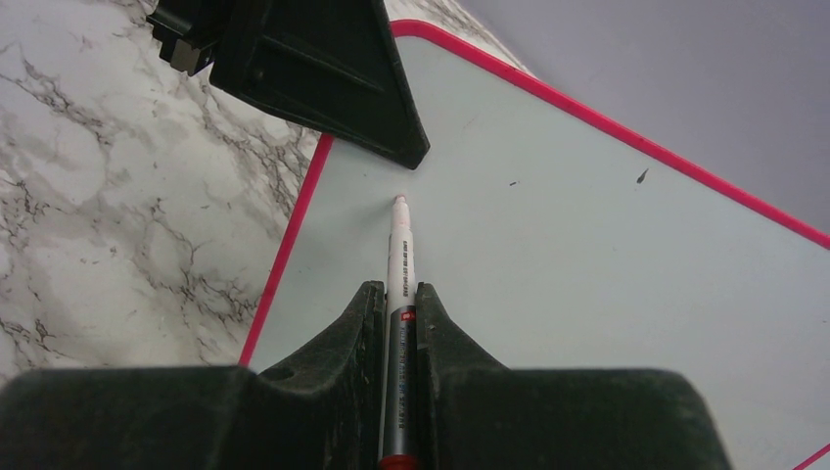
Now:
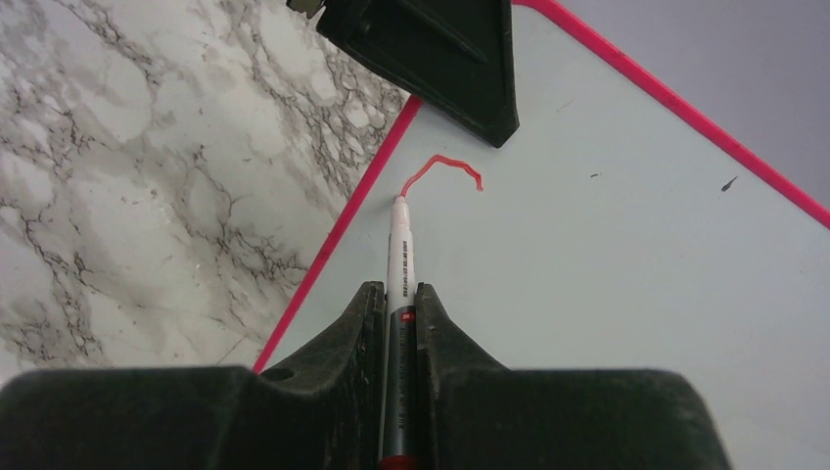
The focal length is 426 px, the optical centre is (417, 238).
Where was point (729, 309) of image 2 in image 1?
[674, 294]
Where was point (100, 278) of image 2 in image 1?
[63, 342]
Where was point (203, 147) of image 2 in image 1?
[160, 200]
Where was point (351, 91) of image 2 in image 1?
[304, 128]
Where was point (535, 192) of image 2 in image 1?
[462, 206]
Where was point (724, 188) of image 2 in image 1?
[639, 180]
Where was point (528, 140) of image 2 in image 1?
[442, 158]
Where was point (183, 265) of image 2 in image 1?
[149, 318]
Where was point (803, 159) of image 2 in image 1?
[750, 139]
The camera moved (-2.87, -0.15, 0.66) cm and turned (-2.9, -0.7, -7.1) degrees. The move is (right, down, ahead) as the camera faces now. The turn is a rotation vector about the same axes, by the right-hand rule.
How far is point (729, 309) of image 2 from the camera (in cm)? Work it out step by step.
Same point in image 1: (674, 294)
Lens distortion: small
With the camera's turn undone = (674, 294) rotated by (2.9, 0.7, 7.1) degrees = (672, 304)
Shift in x = 672 − 729 = -57 px
Pixels from centre = 672 − 417 = 255 px
Depth = (focal length × move right − pixels from centre × move ahead) / shift = (426 × (-2.87) − 255 × 0.66) / (-57) = (-1222.62 − 168.3) / (-57) = -1390.92 / (-57) = 24.4 cm
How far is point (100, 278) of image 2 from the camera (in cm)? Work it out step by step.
Same point in image 1: (63, 342)
Lens distortion: small
With the camera's turn undone = (63, 342) rotated by (2.9, 0.7, 7.1) degrees = (66, 275)
Shift in x = 66 − 100 = -34 px
Pixels from centre = 66 − 417 = -351 px
Depth = (focal length × move right − pixels from centre × move ahead) / shift = (426 × (-2.87) − (-351) × 0.66) / (-34) = (-1222.62 − (-231.66)) / (-34) = -990.96 / (-34) = 29.1 cm
